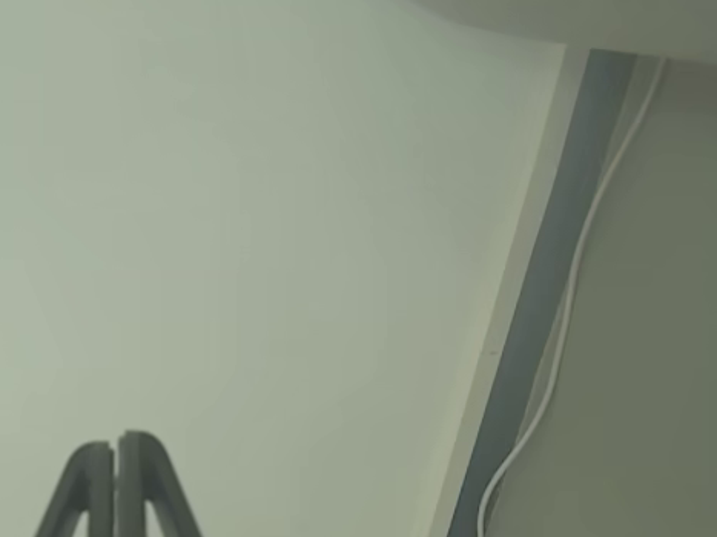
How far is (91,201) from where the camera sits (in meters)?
0.625

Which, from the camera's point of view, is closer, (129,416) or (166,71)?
(166,71)

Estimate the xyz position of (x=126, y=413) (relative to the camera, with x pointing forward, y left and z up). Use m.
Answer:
(0.704, 0.218, -0.136)

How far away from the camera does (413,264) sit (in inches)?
30.68

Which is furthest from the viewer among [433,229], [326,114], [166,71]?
[433,229]

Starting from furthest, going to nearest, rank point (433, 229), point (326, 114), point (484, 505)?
1. point (484, 505)
2. point (433, 229)
3. point (326, 114)

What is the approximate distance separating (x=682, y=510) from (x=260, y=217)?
419 millimetres

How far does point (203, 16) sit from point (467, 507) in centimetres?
60.3

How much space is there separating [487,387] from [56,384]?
445mm

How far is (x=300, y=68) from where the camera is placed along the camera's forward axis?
0.667m

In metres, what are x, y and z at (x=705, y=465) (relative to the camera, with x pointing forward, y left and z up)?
(0.675, -0.261, -0.156)

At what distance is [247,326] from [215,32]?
0.260 m

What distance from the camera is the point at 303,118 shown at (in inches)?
26.90

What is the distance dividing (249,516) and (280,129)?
411 mm

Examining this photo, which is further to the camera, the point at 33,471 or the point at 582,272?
the point at 582,272

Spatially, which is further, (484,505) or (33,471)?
(484,505)

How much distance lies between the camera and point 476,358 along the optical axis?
844 millimetres

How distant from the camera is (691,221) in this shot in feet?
2.324

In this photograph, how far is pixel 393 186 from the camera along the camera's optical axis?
0.740 m

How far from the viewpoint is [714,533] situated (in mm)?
659

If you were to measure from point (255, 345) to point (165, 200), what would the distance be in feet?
0.568

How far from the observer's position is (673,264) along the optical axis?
72.4cm

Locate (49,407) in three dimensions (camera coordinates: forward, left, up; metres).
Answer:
(0.671, 0.285, -0.126)
